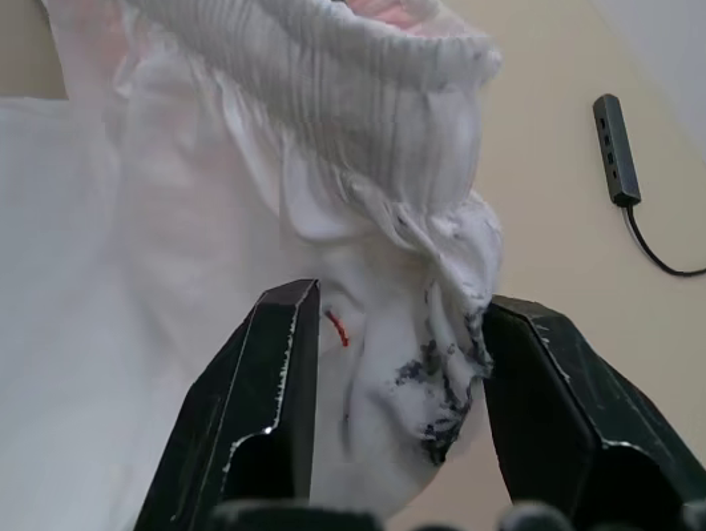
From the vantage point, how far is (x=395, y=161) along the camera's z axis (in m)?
0.084

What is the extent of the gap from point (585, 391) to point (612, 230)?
0.427 metres

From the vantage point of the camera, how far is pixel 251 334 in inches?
2.87

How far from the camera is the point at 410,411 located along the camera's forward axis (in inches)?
3.43

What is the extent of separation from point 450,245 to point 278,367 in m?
0.034

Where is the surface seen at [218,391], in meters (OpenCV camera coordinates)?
(-0.017, 0.016, 0.065)

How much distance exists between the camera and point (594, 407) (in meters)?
0.063

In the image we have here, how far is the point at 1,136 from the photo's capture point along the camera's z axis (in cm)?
23.6

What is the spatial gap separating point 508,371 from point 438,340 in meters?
0.013

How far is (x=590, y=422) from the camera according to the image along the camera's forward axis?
0.061 metres

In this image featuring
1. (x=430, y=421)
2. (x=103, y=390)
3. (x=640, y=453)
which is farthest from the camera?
(x=103, y=390)

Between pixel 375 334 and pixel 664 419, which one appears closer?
pixel 664 419

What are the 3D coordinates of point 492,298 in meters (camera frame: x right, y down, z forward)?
(0.021, 0.005, 0.081)

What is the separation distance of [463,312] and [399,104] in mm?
33

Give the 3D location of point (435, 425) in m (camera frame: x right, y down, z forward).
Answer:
(0.013, 0.026, 0.085)

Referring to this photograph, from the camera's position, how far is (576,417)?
0.062 meters

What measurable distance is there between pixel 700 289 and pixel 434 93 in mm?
492

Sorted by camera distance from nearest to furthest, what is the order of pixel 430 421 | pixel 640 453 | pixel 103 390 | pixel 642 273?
pixel 640 453 → pixel 430 421 → pixel 103 390 → pixel 642 273

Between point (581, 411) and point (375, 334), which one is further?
point (375, 334)

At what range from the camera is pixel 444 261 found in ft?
0.275

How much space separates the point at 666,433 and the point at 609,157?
1.551 feet

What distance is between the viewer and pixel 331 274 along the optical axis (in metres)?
0.102

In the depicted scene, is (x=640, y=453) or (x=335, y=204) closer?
(x=640, y=453)
